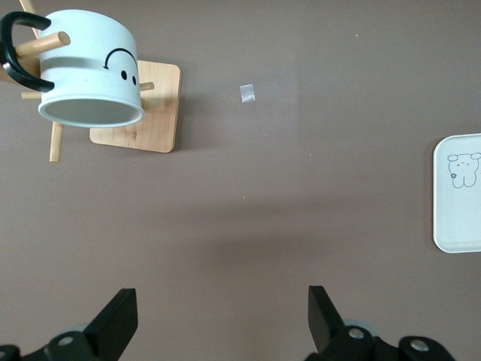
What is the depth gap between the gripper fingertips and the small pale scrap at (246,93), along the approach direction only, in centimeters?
39 centimeters
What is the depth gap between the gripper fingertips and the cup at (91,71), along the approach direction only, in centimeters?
11 centimeters
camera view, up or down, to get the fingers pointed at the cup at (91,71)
up
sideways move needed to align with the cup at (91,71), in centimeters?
left by 13 centimeters
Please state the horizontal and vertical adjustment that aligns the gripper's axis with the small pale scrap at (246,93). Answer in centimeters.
right by 2 centimeters; up by 19 centimeters
